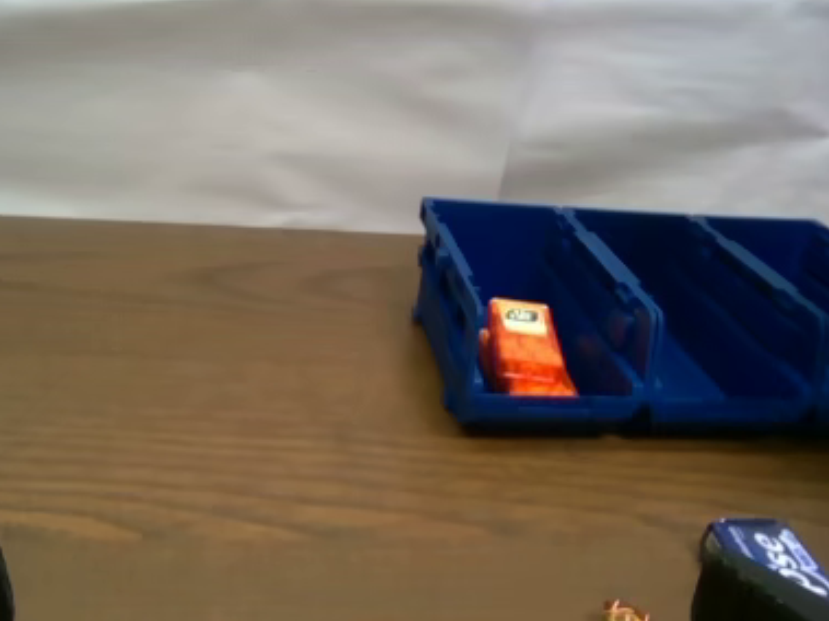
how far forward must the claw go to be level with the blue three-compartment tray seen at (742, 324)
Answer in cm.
Approximately 33.9 centimeters

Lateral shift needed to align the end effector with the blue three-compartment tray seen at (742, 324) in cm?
23.1 centimeters to the right

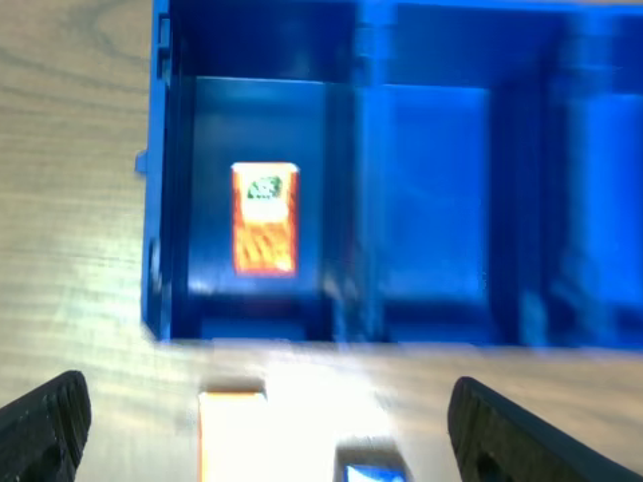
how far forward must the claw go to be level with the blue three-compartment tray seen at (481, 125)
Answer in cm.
Approximately 21.6 centimeters

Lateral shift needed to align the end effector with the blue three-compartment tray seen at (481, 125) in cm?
12.6 centimeters to the right

